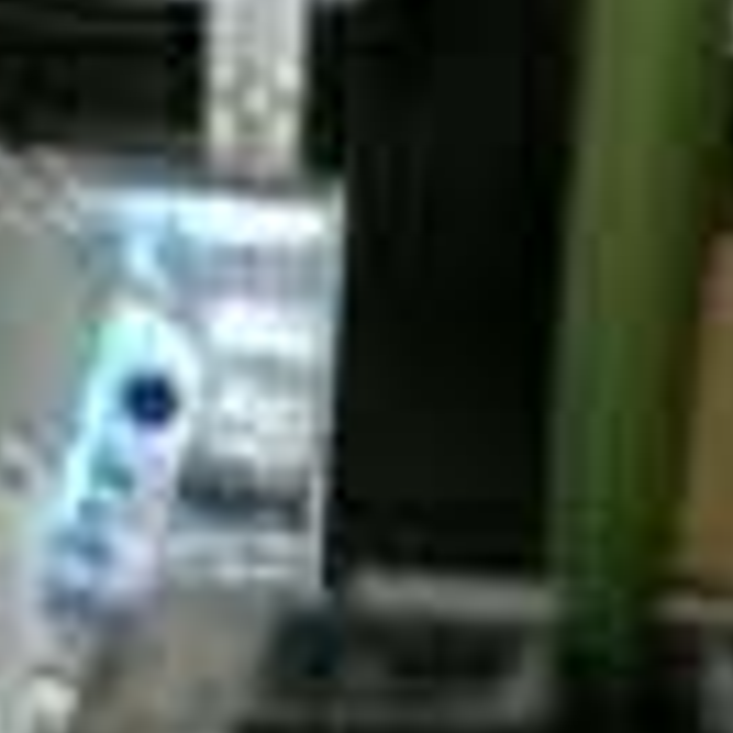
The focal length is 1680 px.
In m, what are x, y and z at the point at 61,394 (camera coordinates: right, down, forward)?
(-0.070, 0.007, 0.401)

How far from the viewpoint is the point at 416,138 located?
88.9 centimetres

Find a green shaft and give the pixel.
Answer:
[649,294]

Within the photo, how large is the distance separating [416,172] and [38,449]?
53.2 centimetres

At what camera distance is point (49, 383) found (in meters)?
0.40

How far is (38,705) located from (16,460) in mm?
101

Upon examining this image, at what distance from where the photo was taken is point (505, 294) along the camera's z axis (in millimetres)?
918

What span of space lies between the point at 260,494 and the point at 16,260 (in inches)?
4.07

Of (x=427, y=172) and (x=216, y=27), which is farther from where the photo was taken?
(x=427, y=172)

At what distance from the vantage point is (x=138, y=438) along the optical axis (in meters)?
0.45

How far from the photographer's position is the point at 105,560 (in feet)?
1.39

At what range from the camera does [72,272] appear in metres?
0.42

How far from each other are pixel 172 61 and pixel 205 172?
0.04 meters

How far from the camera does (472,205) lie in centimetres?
90.4

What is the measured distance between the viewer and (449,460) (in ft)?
2.88

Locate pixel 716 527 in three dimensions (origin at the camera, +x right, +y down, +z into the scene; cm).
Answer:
(26.1, 12.0, 123.4)

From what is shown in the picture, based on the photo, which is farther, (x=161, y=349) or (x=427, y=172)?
(x=427, y=172)
